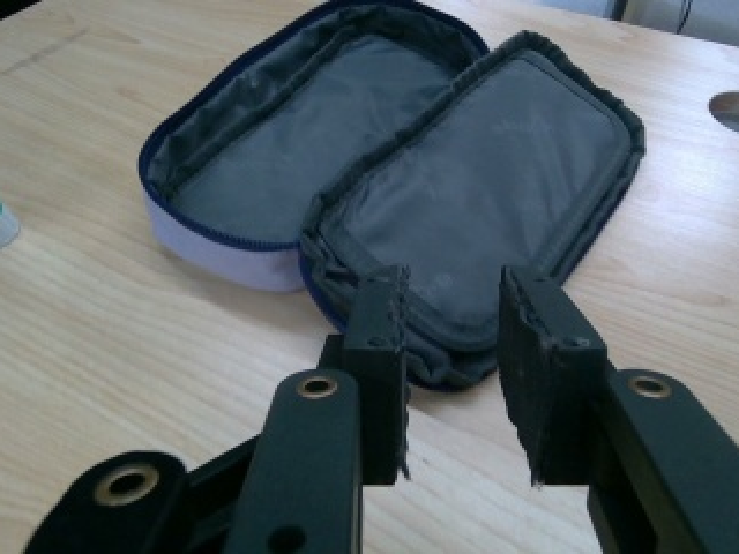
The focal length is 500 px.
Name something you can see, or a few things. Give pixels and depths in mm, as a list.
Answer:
- open pencil case [409, 174]: 225 mm

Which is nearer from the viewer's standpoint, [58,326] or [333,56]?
[58,326]

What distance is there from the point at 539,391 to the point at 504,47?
24.6cm

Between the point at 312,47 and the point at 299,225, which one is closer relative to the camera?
the point at 299,225

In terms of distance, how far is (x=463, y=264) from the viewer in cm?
20.9

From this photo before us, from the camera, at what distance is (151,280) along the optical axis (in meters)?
0.253

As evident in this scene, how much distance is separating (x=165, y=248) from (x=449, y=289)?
0.151m

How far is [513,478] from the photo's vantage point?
183 millimetres

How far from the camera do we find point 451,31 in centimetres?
31.4

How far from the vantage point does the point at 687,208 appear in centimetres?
25.6

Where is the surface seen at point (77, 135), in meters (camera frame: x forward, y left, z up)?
(0.330, 0.182, 0.089)

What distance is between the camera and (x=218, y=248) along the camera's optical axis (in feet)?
0.722

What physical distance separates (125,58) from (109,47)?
2.5cm

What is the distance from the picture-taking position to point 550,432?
75mm

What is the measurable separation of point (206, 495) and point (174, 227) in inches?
7.09

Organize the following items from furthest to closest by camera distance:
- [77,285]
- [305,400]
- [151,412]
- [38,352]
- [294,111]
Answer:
[294,111] > [77,285] > [38,352] > [151,412] > [305,400]

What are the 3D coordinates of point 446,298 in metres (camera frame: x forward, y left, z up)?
(0.204, -0.032, -0.009)

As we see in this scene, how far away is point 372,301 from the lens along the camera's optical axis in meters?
0.091
